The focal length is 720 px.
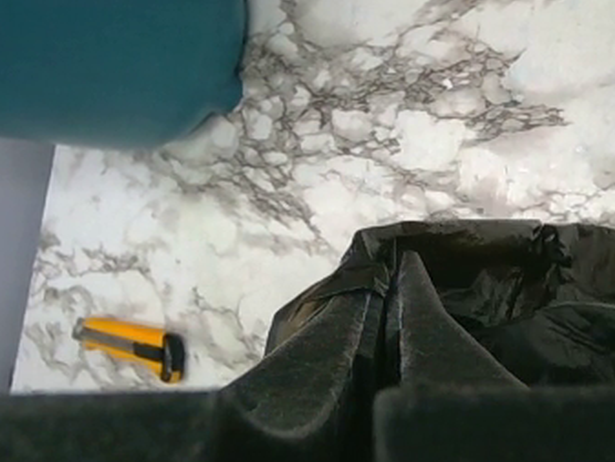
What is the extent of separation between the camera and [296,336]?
10.2cm

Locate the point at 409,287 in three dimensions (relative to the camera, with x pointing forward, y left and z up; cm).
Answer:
(12.0, -1.7, -0.9)

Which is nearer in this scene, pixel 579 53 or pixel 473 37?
pixel 579 53

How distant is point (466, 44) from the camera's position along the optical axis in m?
0.463

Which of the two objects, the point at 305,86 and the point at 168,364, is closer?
the point at 305,86

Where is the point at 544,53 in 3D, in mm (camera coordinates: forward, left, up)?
(424, -147, 110)

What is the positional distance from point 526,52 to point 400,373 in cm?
39.1

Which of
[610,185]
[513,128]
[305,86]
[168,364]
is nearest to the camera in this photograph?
[610,185]

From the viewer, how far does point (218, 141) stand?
0.616m

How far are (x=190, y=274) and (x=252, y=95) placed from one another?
0.158m

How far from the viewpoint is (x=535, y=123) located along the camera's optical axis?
1.395ft

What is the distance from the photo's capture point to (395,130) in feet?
1.628

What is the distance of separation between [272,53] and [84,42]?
15.3 cm

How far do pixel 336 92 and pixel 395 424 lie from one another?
1.683 feet

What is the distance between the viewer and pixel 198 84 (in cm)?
57.0

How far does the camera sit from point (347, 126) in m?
0.524

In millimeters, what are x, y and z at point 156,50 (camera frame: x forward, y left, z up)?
(525, 107, 130)

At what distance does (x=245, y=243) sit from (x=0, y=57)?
0.219m

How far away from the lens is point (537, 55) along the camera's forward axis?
0.427m

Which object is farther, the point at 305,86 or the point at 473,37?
the point at 305,86

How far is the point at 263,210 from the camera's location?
57.3 centimetres

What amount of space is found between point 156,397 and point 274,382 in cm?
4.9

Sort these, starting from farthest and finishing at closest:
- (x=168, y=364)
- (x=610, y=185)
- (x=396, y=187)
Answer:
(x=168, y=364), (x=396, y=187), (x=610, y=185)
